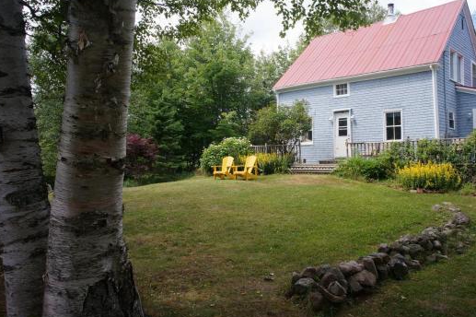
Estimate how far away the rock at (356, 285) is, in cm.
337.5
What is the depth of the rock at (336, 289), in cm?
320.3
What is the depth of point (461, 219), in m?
6.301
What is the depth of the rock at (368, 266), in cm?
369.9
